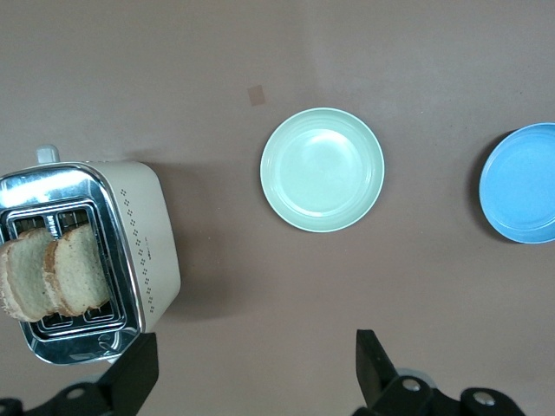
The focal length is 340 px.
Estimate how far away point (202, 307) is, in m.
0.60
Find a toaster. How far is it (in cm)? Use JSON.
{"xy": [56, 195], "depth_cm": 38.4}
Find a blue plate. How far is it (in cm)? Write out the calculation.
Position in the image: (517, 181)
Endpoints: (517, 131), (517, 241)
Size in the image = 241 - 131 = 110 px
Actual size ≈ 18.2 cm
Distance from the camera = focal length · actual size / size in the image = 340 · 18.2 / 110 = 56.3 cm
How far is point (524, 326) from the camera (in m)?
0.61
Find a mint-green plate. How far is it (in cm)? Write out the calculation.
Position in the image: (323, 169)
Endpoints: (260, 170), (383, 170)
Size in the image = 383 - 260 = 123 px
Actual size ≈ 19.9 cm
Distance from the camera = focal length · actual size / size in the image = 340 · 19.9 / 123 = 55.0 cm
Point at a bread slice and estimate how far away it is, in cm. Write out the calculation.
Position in the image: (26, 299)
Endpoints: (25, 232), (28, 320)
Size in the image = √((28 - 25)² + (320 - 232)²) = 88 px
Actual size ≈ 10.0 cm
Distance from the camera = focal length · actual size / size in the image = 340 · 10.0 / 88 = 38.6 cm
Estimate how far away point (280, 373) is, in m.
0.62
